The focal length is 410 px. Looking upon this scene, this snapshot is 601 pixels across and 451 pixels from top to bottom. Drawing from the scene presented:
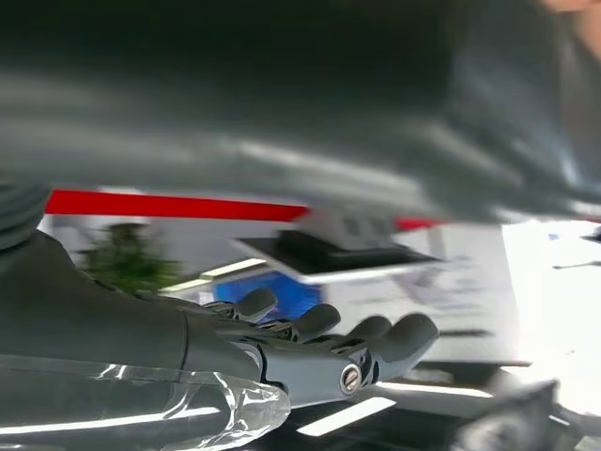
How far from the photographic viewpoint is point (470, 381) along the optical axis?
516.9 cm

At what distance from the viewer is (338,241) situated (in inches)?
38.92

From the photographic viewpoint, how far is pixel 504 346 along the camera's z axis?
4947mm

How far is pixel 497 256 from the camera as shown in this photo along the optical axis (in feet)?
16.909

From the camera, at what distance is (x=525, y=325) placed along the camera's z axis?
4.821 m

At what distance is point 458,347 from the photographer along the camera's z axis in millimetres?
5329

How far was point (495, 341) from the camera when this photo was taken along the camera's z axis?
5032 millimetres
